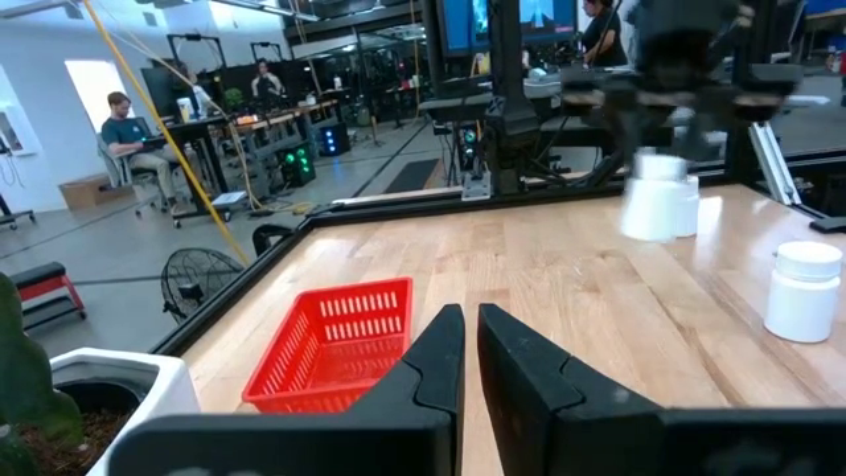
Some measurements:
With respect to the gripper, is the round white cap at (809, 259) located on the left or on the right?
right
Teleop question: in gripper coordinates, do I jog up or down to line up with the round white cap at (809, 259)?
down
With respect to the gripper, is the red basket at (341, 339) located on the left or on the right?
left
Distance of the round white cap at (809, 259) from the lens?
30.5 centimeters
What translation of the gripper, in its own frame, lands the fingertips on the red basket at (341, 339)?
left by 9.3 centimeters; down by 17.4 centimeters; forward by 26.1 centimeters
